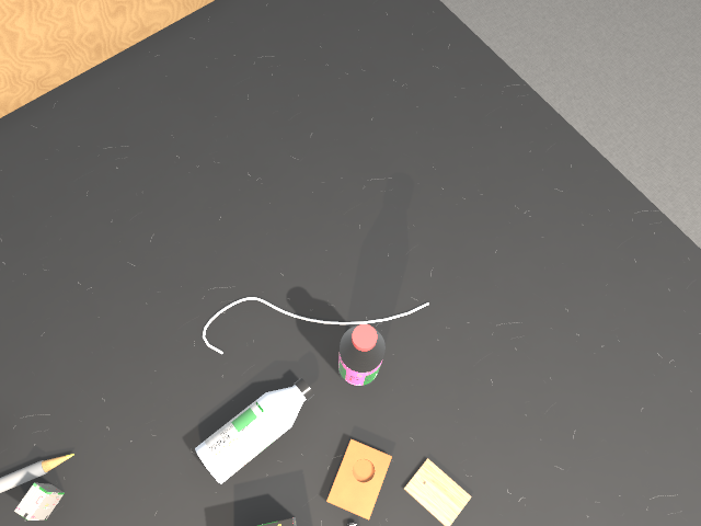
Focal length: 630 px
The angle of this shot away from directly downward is 22 degrees.
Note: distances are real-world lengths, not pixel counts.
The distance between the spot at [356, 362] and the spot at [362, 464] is 16 cm.
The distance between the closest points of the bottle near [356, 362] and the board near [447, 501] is 13 cm.
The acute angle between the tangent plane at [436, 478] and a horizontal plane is 0 degrees.
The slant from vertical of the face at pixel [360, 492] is 90 degrees.
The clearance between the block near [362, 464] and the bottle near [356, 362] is 7 cm.
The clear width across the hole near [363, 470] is 3 cm.
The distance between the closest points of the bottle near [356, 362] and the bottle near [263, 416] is 5 cm.
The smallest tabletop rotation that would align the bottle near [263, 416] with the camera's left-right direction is 39 degrees.
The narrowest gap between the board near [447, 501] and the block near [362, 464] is 3 cm.
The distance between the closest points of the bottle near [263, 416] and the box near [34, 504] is 18 cm.
